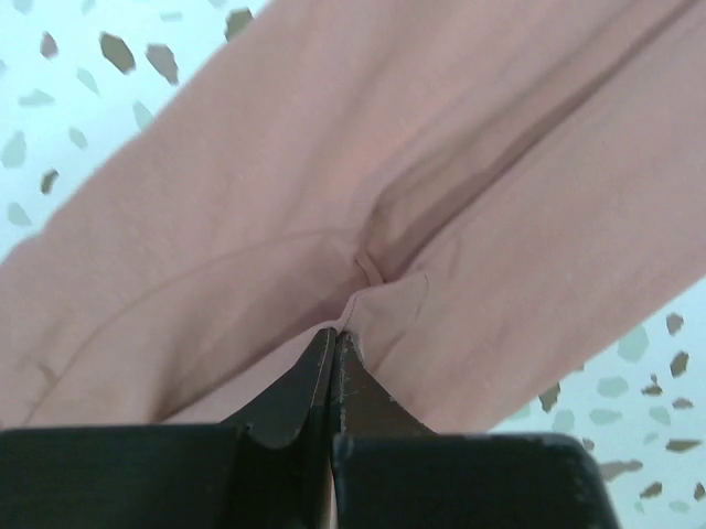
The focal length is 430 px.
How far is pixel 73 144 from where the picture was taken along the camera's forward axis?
0.21m

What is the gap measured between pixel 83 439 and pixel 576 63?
8.99 inches

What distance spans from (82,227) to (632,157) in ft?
0.91

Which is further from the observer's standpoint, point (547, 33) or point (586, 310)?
point (586, 310)

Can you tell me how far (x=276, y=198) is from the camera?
0.704 ft

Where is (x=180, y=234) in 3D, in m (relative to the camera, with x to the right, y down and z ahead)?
(-0.092, -0.017, 0.219)

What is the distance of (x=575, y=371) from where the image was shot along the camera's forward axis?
0.23m

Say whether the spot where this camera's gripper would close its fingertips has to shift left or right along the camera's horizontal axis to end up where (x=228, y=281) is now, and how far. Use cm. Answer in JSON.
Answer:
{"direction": "left", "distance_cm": 6.0}

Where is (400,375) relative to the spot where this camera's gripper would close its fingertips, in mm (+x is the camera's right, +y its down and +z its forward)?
(30, 32, 78)

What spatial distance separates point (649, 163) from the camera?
20.2cm

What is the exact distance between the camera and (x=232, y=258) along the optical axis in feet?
0.72

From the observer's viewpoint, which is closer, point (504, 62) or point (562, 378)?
point (504, 62)

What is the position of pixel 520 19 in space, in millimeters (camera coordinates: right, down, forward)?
(72, -112, 191)

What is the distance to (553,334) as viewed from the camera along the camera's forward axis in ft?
0.73

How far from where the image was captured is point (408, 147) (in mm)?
205

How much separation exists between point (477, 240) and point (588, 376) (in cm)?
9.5

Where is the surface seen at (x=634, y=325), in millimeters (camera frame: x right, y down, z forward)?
(141, 30, 218)

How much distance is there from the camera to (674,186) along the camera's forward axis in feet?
0.67

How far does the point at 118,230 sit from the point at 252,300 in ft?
0.26

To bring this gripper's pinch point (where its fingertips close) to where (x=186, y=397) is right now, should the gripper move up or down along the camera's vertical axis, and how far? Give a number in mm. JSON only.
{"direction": "down", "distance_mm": 48}

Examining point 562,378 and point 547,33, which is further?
point 562,378

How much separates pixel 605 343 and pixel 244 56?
229mm

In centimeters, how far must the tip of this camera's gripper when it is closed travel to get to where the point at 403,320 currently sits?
7.8

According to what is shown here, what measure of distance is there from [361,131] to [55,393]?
0.728 ft

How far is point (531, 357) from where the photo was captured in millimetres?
224
